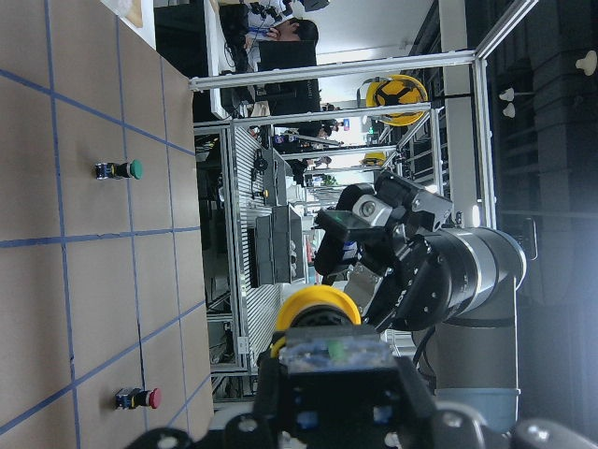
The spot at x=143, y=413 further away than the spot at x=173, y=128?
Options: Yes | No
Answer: No
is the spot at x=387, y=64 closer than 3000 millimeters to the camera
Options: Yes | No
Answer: Yes
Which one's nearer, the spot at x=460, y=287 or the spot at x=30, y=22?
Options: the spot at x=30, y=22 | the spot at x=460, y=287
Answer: the spot at x=460, y=287
